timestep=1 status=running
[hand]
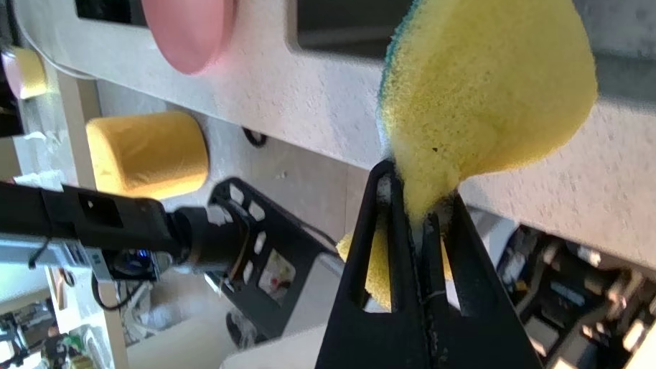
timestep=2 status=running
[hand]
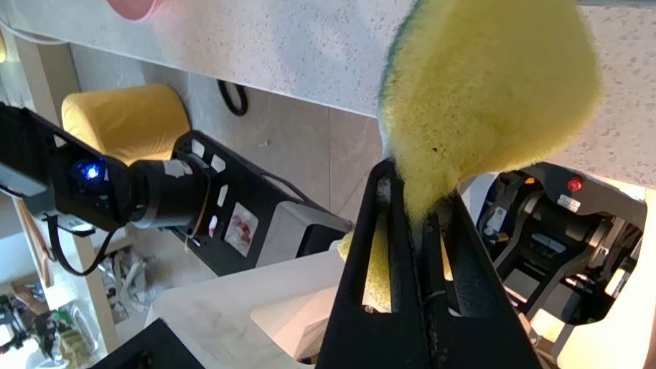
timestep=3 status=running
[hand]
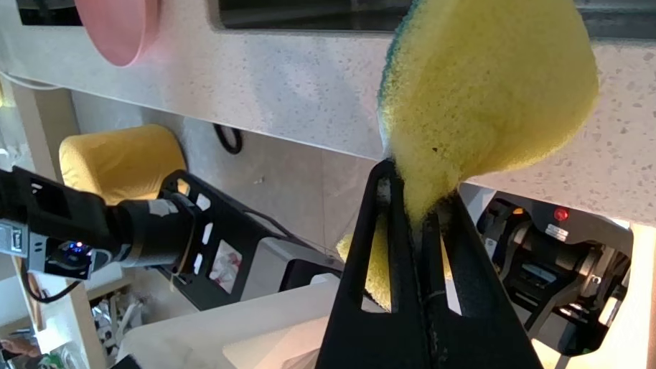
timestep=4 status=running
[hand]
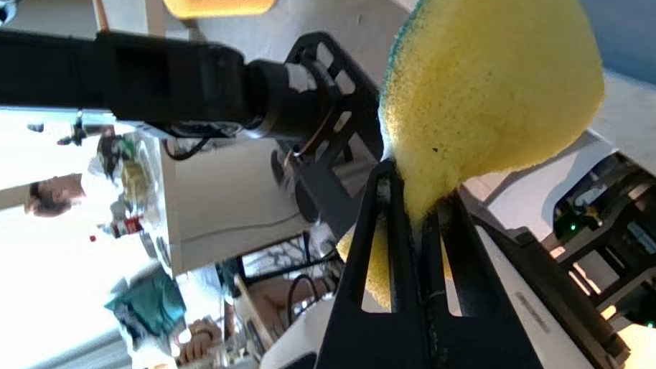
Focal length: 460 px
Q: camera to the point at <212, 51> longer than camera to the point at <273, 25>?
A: No.
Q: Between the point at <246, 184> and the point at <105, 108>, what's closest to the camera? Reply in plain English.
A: Of the point at <246, 184> and the point at <105, 108>, nearest the camera position is the point at <105, 108>.
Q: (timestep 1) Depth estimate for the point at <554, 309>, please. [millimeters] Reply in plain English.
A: Relative to the camera, the point at <554, 309> sits at a depth of 953 mm.
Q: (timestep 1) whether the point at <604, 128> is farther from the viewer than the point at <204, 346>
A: No.
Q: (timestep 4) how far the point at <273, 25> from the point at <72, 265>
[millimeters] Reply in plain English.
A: The 3D distance between the point at <273, 25> and the point at <72, 265> comes to 2882 mm.
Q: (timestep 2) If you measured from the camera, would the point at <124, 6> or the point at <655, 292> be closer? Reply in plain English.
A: Of the point at <124, 6> and the point at <655, 292>, the one in front from the camera's view is the point at <124, 6>.
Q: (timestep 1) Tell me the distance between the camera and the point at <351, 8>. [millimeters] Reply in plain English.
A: Judging by eye, the point at <351, 8> is 534 mm from the camera.
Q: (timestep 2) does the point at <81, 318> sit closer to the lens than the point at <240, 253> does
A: No.
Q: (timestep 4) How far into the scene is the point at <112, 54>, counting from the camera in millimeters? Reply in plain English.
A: Judging by eye, the point at <112, 54> is 390 mm from the camera.
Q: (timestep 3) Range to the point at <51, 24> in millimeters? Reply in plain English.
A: The range from the camera to the point at <51, 24> is 821 mm.
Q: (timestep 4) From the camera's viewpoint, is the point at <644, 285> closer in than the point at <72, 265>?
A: Yes.
